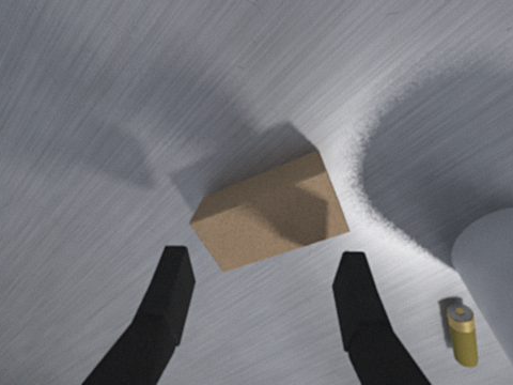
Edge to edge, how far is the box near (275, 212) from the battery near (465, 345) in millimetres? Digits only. 109
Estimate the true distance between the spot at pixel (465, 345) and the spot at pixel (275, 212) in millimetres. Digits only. 166
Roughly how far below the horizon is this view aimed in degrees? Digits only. 62
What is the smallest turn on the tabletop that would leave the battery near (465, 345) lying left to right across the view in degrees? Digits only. 67
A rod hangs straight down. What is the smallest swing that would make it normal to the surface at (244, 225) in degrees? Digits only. 0
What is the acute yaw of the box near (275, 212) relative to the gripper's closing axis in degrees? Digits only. 27
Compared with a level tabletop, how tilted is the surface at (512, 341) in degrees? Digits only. 83
